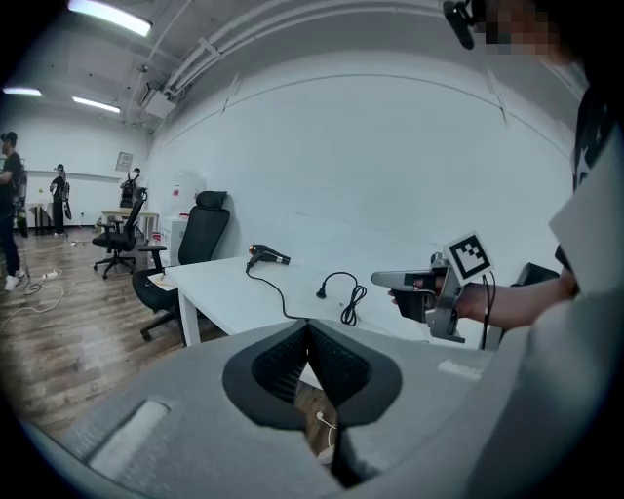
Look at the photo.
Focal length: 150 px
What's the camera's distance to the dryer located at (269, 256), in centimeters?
80.3 cm
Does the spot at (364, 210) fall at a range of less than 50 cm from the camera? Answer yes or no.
no
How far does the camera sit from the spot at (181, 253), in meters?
1.050 m
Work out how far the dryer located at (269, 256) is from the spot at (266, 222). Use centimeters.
28.5 cm
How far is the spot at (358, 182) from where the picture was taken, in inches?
28.9 in
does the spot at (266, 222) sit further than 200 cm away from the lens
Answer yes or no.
no
